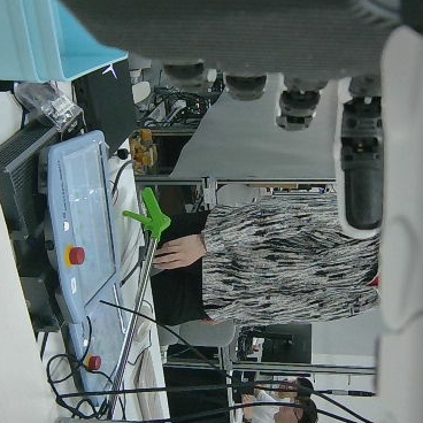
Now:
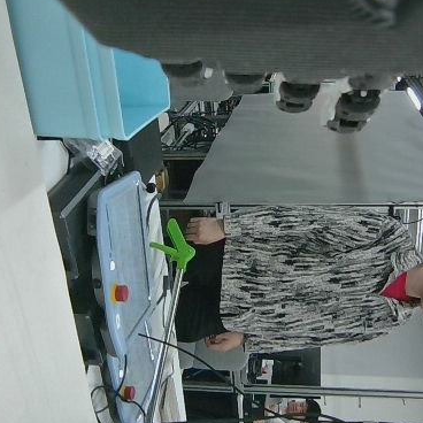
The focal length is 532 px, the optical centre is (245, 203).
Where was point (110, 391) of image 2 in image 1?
[74, 360]
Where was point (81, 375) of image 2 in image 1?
[29, 339]
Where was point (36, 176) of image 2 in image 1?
out of view
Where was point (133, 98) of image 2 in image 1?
[86, 46]
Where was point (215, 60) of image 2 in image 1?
on the gripper
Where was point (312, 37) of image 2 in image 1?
on the gripper
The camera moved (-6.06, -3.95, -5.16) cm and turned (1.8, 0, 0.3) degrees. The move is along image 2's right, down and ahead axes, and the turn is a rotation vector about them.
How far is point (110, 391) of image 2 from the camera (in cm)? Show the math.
Match in image 1: (74, 360)
Lens distortion: small
With the camera's turn undone = (74, 360) rotated by (-1.8, 0, -0.3) degrees = (73, 379)
Shift in x = 73 - 110 = -37 px
Pixels from centre = 73 - 245 = -172 px
Depth = (focal length * move right - pixels from centre * move ahead) / shift = (532 * (-6.06) - (-172) * (-5.16)) / (-37) = (-3223.92 - 887.52) / (-37) = -4111.44 / (-37) = 111.1 cm
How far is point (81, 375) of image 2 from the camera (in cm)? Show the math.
Match in image 1: (29, 339)
Lens distortion: small
With the camera's turn undone = (29, 339) rotated by (-1.8, 0, -0.3) degrees = (28, 358)
Shift in x = 28 - 81 = -53 px
Pixels from centre = 28 - 245 = -217 px
Depth = (focal length * move right - pixels from centre * move ahead) / shift = (532 * (-6.06) - (-217) * (-5.16)) / (-53) = (-3223.92 - 1119.72) / (-53) = -4343.64 / (-53) = 82.0 cm
